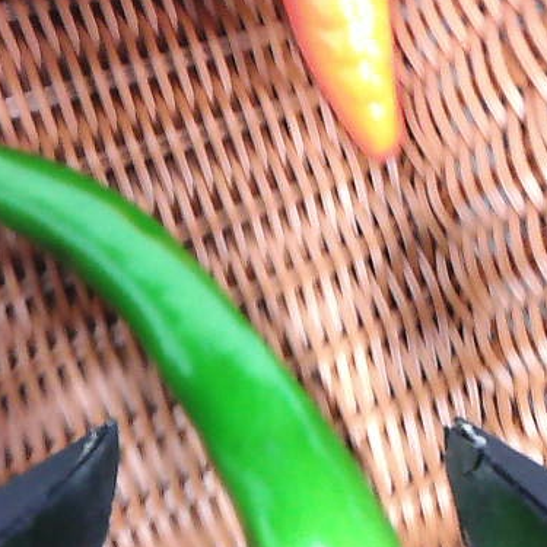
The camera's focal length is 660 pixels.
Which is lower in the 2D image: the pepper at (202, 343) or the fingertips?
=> the fingertips
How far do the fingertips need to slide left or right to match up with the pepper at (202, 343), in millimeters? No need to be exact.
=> left by 18 millimetres
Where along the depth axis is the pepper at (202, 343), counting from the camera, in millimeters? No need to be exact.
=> about 147 millimetres
